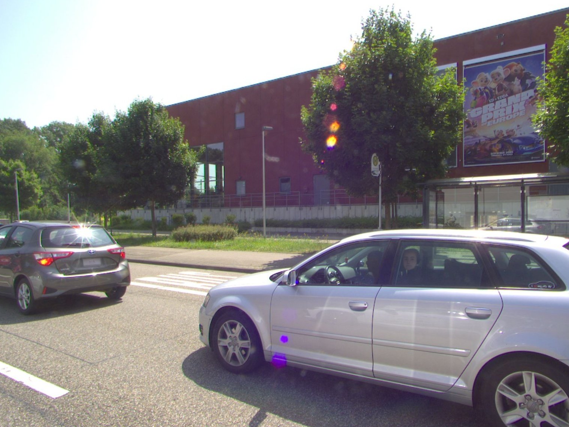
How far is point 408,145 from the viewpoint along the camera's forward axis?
484 inches

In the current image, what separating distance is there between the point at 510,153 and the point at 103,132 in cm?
2631

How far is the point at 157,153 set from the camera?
21673 mm

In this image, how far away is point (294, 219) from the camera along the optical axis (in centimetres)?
2789

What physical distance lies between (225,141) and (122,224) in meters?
12.9

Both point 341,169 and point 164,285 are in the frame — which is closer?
point 164,285

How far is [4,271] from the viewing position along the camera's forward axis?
6561 mm

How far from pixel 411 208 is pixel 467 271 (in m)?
20.7

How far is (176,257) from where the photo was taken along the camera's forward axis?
14.1 m

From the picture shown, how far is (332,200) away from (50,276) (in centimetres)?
2322

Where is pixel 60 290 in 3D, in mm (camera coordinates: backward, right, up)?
(-6241, -3656, -1220)

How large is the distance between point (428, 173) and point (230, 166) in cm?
2390

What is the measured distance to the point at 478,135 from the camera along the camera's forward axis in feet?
72.6

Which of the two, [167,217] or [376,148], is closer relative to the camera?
[376,148]

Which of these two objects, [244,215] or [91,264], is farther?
[244,215]

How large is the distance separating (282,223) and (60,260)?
21.6 meters

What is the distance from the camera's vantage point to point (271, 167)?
31.4 m

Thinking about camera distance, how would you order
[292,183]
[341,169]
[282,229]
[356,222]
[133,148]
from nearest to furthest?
[341,169], [133,148], [356,222], [282,229], [292,183]

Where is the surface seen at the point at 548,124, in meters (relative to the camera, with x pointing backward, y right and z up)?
(-11.00, 8.24, 2.65)

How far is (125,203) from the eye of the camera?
22536 millimetres

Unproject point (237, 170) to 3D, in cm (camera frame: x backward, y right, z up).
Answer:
(-3358, -420, 375)

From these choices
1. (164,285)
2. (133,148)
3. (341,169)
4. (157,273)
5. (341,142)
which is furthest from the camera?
(133,148)

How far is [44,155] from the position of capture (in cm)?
8058
